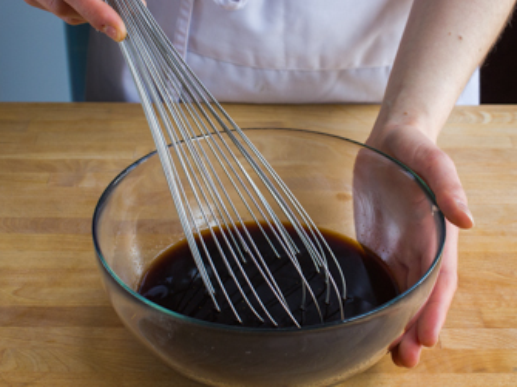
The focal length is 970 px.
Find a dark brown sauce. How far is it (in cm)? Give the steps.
Position in the image: (198, 302)
Endpoints: (139, 284), (395, 284)
Apparent span = 395 - 139 = 256 px
True span ≈ 16.4 cm
Depth = focal length × true span / apparent span = 970 × 16.4 / 256 = 62.1 cm
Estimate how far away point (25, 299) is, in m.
0.711
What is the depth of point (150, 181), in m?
0.695
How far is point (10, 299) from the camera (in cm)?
71.1
